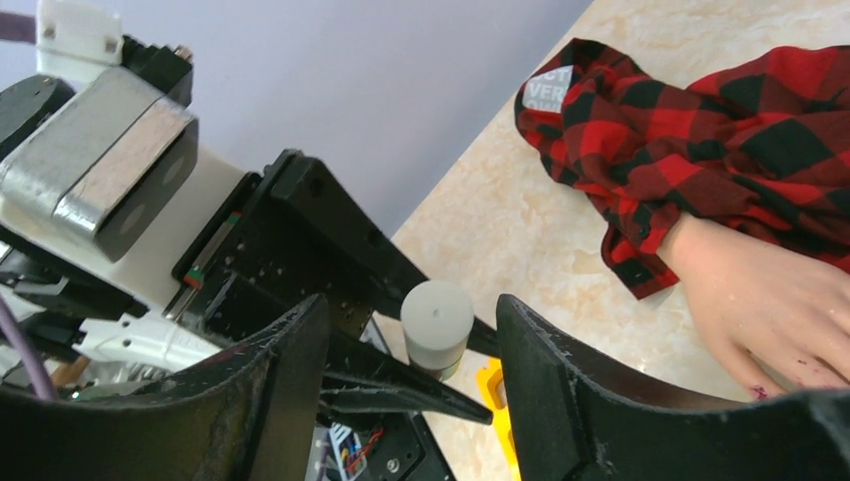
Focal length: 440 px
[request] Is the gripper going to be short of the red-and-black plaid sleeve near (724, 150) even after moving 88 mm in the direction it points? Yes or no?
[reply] Yes.
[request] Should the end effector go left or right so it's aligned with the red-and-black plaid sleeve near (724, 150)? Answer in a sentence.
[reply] Aligning the TCP with the red-and-black plaid sleeve near (724, 150) requires a shift to the right.
